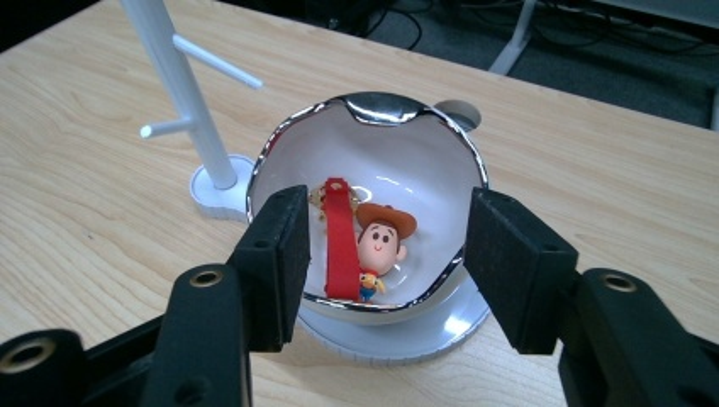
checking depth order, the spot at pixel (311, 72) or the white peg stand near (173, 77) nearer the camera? the white peg stand near (173, 77)
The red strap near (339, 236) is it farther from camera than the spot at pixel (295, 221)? yes
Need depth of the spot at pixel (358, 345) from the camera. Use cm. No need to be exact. 23 cm
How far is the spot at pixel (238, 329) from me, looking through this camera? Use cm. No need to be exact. 6 cm
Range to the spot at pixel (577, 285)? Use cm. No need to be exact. 7 cm
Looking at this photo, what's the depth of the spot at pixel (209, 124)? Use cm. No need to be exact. 25 cm
